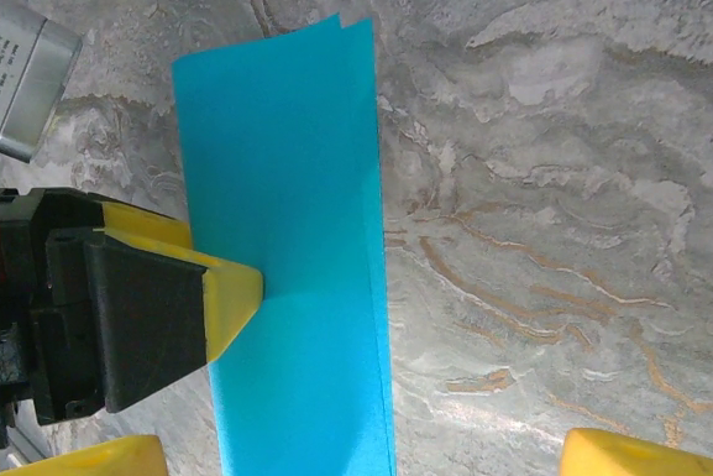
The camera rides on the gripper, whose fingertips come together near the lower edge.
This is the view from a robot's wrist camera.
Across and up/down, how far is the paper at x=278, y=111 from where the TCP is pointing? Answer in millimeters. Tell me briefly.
Move 32 mm left and 48 mm up.
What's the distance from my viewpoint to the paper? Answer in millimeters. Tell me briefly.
Roughly 190 mm.
